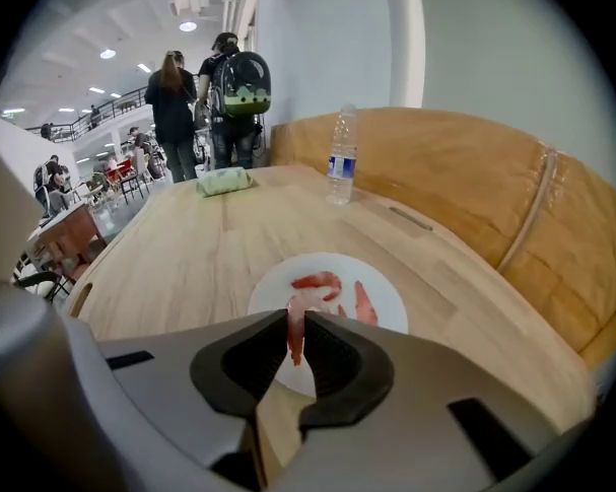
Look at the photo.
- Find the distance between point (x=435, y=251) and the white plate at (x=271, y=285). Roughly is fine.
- 287 millimeters
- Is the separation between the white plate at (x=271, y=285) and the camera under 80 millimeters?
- No
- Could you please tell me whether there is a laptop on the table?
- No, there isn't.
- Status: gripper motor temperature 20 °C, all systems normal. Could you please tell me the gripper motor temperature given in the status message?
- 20 °C
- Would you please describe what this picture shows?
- A gripper with dark jaws holds a pinkish, shrimp-like item over a plate on a light wooden table, with a clear bottle and a rolled cloth further back and people standing in a large room.
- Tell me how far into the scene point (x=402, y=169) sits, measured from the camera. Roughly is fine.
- 371 millimeters
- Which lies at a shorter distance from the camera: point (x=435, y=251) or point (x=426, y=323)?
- Point (x=426, y=323)
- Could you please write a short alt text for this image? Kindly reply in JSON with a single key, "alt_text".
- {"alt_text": "A gripper holding a pinkish piece of food above a round dish on a wooden table, with people in the background"}
